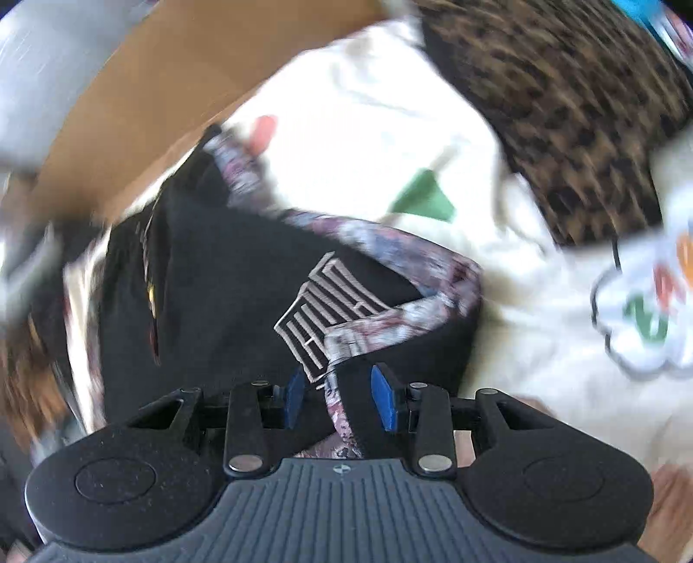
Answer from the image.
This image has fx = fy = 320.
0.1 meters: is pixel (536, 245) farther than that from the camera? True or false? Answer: true
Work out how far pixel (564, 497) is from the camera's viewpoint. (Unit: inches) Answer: 1.6 inches
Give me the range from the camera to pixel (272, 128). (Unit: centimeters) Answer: 32.8 centimeters
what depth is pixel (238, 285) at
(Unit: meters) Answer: 0.255 meters
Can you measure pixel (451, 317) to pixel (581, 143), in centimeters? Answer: 15.6 centimeters
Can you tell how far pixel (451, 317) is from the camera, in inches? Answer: 7.0 inches
